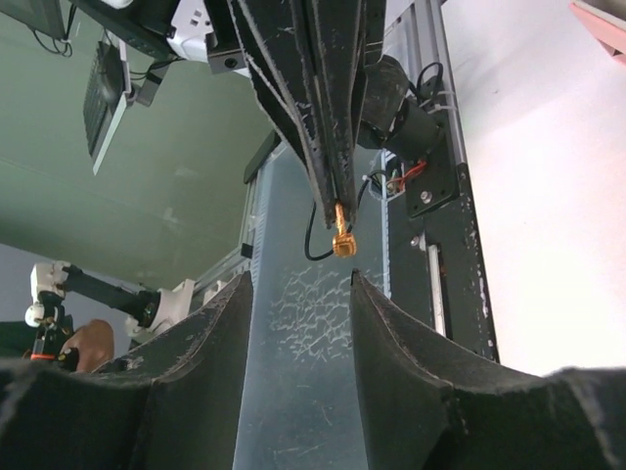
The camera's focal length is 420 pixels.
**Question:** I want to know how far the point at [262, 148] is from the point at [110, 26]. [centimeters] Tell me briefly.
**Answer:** The distance of the point at [262, 148] from the point at [110, 26] is about 60.5 centimeters.

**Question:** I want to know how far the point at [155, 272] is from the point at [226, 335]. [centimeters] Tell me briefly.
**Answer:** The distance of the point at [155, 272] from the point at [226, 335] is about 195.1 centimeters.

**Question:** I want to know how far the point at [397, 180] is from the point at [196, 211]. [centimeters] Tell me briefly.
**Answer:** The distance of the point at [397, 180] from the point at [196, 211] is about 124.6 centimeters.

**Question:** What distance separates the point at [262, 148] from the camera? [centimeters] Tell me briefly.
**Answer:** Seen from the camera, the point at [262, 148] lies at a depth of 102.9 centimeters.

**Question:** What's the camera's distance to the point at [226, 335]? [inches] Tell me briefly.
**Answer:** The camera is separated from the point at [226, 335] by 3.8 inches.

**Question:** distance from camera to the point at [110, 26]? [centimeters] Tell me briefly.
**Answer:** The point at [110, 26] is at a depth of 43.1 centimeters.

